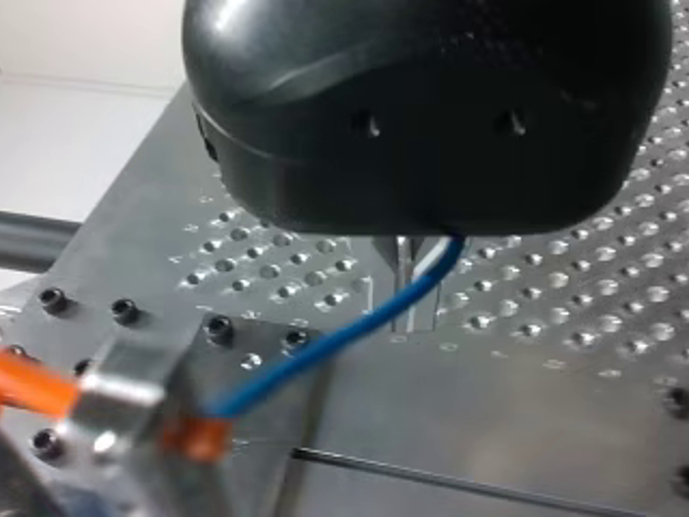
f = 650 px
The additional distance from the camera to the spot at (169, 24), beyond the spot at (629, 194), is 117 centimetres.
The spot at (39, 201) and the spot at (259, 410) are 132 centimetres apart.
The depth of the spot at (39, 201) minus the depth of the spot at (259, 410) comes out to 115 centimetres.
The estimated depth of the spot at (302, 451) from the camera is 22 centimetres.
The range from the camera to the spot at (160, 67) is 157 centimetres.
